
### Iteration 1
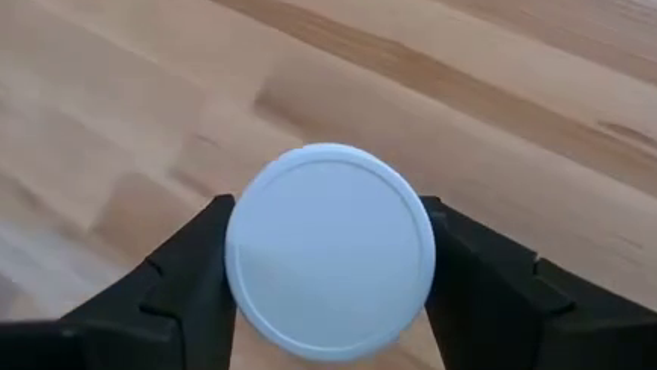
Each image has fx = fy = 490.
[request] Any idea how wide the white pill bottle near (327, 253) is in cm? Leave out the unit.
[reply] 3.5

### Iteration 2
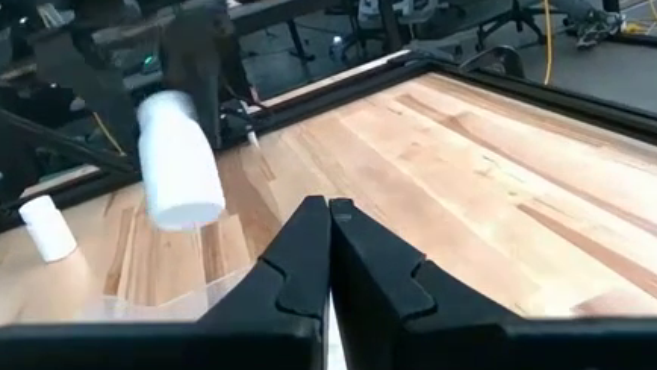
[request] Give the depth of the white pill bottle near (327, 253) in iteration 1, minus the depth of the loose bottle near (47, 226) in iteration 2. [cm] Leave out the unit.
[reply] -50.4
